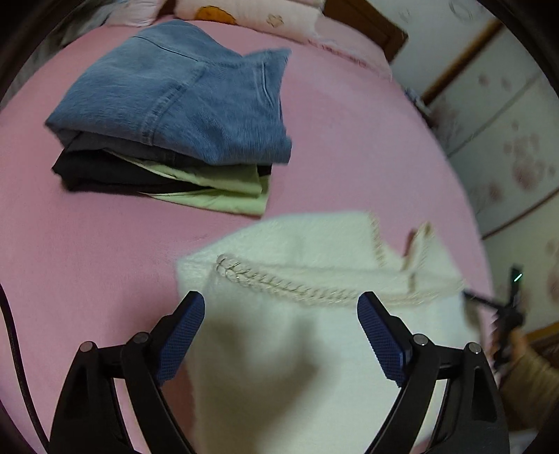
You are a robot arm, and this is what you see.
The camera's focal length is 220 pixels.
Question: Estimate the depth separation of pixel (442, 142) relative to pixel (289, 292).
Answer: 110.8 cm

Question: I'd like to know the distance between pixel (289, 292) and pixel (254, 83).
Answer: 23.4 cm

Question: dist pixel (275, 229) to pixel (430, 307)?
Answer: 25.4 cm

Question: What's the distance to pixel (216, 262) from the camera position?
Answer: 18.9 cm

